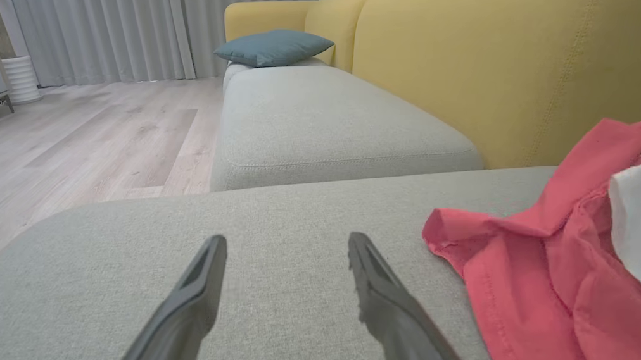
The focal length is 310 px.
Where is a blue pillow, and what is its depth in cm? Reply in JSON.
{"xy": [273, 47], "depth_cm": 150.6}
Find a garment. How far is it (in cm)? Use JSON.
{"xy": [564, 304], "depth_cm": 20.7}
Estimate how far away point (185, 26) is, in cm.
313.1
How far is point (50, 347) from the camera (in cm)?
21.5
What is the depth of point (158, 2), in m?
2.977
